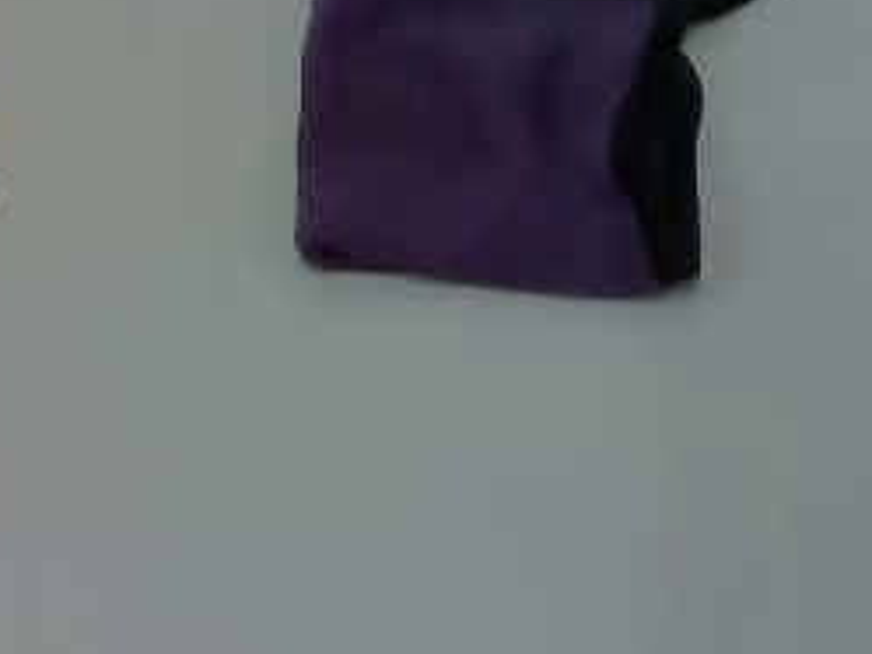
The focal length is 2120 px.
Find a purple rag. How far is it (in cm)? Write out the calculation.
Location: (499, 103)
Endpoints: (303, 108), (699, 121)
Apparent size = √((699 - 303)² + (121 - 108)²) = 396 px
Physical size ≈ 11.3 cm
Depth = focal length × physical size / apparent size = 2120 × 11.3 / 396 = 60.5 cm
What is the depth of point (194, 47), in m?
0.626
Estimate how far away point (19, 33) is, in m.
0.627
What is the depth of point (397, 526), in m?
0.546
